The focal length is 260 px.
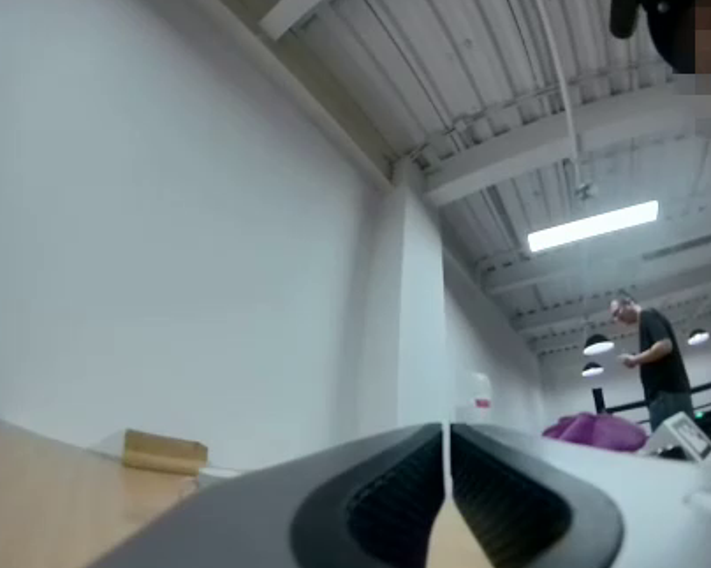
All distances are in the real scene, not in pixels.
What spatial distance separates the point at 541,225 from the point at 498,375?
1.889 m

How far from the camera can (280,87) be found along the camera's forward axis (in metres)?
1.369

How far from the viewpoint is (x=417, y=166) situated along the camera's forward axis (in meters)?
2.031

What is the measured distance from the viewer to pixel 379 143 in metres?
1.881

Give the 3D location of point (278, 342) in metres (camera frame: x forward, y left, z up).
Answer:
(1.079, 0.310, -0.227)

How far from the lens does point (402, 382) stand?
1154mm

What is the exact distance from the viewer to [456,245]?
272.8 centimetres

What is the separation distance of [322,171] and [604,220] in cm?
205.3

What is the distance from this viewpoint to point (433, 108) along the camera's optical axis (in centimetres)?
162.8

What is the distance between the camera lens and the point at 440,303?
1681 millimetres

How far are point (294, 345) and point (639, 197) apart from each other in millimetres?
3242

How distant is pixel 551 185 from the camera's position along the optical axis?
6.142 ft

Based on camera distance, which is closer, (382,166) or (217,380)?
(217,380)

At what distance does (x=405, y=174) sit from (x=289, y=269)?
3.779ft

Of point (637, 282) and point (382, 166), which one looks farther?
point (637, 282)

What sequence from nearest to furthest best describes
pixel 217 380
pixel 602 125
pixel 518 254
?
pixel 217 380, pixel 602 125, pixel 518 254

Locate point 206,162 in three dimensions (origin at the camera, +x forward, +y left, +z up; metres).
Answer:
(1.029, 0.618, 0.478)

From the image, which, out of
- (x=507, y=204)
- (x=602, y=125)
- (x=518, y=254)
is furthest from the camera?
(x=518, y=254)

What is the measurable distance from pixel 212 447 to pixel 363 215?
1434mm

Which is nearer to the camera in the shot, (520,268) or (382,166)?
(382,166)

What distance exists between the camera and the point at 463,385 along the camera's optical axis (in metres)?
1.602

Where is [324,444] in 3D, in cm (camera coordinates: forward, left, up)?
(105.6, 16.2, -67.2)

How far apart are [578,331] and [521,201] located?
3272 millimetres
